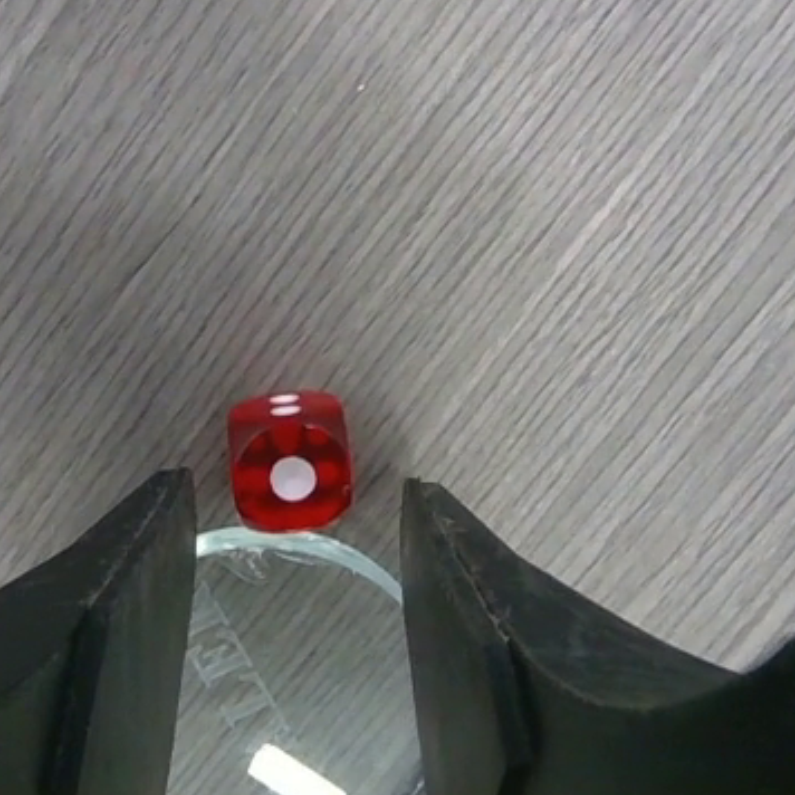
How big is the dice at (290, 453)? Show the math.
True span ≈ 2.1 cm
Opposite edges: (287, 391), (294, 530)
Apparent span = √((294 - 287)² + (530 - 391)²) = 139 px
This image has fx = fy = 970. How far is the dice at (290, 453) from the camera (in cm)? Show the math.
Depth = focal length × true span / apparent span = 970 × 2.1 / 139 = 14.7 cm
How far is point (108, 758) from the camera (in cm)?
8.5
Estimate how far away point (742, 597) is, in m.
0.166
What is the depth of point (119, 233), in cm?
14.8
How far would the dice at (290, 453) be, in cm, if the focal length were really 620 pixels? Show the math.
Depth = focal length × true span / apparent span = 620 × 2.1 / 139 = 9.4 cm
